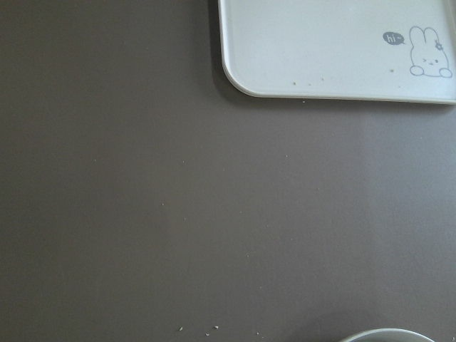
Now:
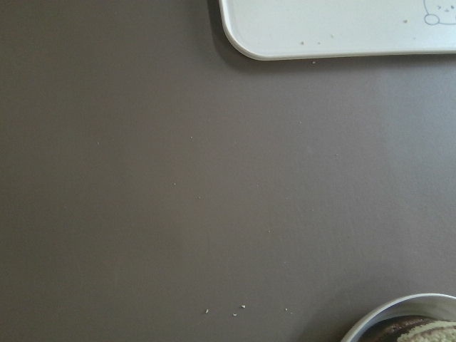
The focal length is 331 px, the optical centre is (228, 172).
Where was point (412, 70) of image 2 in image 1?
[396, 115]
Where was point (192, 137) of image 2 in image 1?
[183, 162]
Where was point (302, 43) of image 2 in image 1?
[294, 83]
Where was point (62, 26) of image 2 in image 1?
[74, 51]
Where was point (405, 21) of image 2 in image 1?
[392, 71]
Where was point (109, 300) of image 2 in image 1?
[89, 309]
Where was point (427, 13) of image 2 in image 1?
[413, 65]
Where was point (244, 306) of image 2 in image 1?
[217, 327]
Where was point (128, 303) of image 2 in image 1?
[107, 314]
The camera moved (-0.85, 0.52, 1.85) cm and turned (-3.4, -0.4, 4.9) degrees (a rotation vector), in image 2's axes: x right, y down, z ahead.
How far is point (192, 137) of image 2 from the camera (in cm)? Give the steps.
Same point in image 1: (183, 162)
Lens distortion: small
With the camera's turn undone = (183, 162) rotated by (3.4, 0.4, -4.9) degrees = (184, 146)
Shift in y = 146 - 137 = 9 px, too small to triangulate
Depth by eye: about 26.2 cm
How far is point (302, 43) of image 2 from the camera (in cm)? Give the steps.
Same point in image 1: (294, 83)
Lens distortion: small
With the camera's turn undone = (294, 83) rotated by (3.4, 0.4, -4.9) degrees = (289, 56)
Shift in x = 289 - 302 = -13 px
Pixels from centre = 289 - 228 = 61 px
Depth = (focal length * move right - pixels from centre * move ahead) / shift = (331 * (-0.85) - 61 * 1.85) / (-13) = (-281.35 - 112.85) / (-13) = -394.2 / (-13) = 30.3 cm
